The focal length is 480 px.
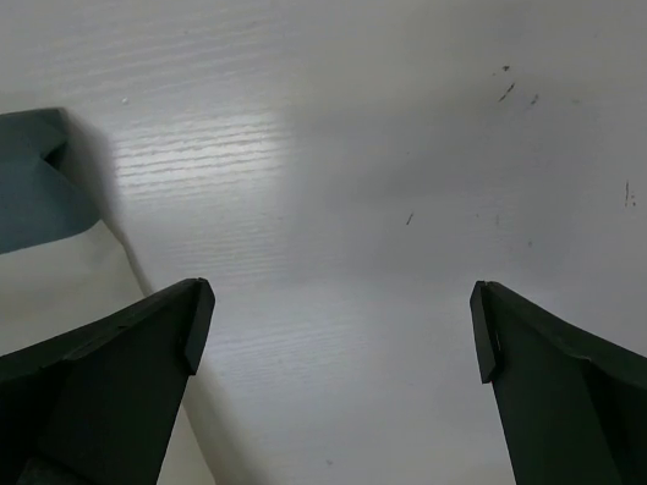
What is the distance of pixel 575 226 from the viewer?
247mm

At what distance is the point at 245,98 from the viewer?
0.24m

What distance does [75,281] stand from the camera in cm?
25.9

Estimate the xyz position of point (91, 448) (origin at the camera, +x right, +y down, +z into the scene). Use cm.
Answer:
(-4.4, 3.9, 9.4)

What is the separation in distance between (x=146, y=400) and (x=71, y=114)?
0.18 m

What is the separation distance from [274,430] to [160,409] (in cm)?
18.3

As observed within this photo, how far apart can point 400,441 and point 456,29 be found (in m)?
0.23

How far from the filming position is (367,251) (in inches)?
10.10

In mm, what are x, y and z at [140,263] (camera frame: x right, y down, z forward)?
(-98, 11, 265)

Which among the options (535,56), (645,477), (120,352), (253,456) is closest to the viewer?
(645,477)

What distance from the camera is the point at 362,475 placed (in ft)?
0.98

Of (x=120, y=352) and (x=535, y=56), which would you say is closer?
(x=120, y=352)

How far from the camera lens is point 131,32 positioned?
0.23 meters

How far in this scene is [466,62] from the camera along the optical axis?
8.93 inches

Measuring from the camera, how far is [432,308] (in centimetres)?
26.4

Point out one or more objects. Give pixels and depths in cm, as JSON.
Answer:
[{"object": "placemat", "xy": [5, 178], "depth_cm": 22.4}]

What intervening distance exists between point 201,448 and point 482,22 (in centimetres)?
28.6

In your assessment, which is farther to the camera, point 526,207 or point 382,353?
point 382,353
